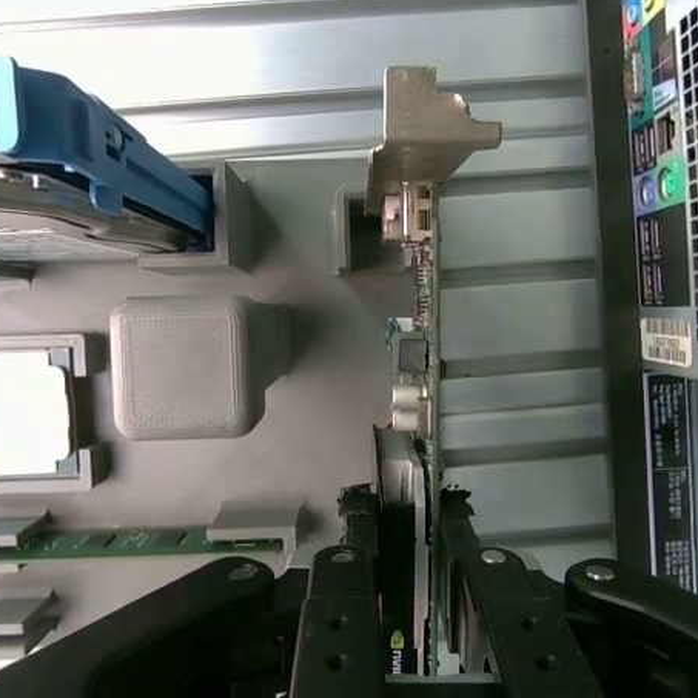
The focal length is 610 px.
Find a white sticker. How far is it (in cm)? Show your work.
Pixel: (666, 336)
Endpoints: (666, 319), (666, 364)
Apparent span = 364 - 319 = 45 px
Real span ≈ 1.7 cm
Depth = focal length · real span / apparent span = 610 · 1.7 / 45 = 23.0 cm
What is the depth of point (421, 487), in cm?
14.0
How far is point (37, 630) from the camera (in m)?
0.247
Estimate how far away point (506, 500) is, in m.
0.269
